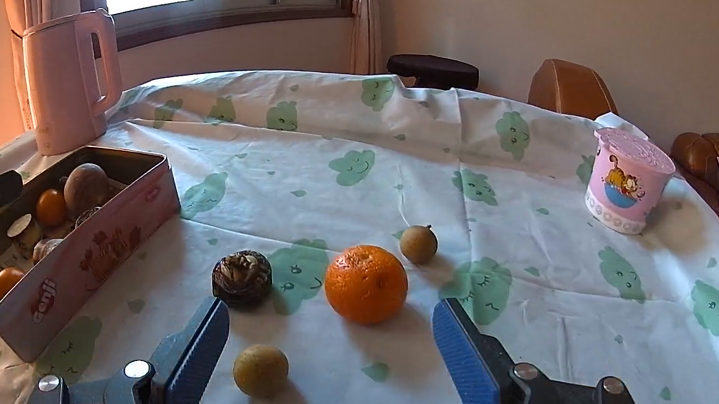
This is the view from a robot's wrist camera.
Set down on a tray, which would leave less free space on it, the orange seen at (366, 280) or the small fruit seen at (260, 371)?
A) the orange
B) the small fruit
A) the orange
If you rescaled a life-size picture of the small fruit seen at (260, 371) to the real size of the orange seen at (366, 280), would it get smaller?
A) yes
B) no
B) no
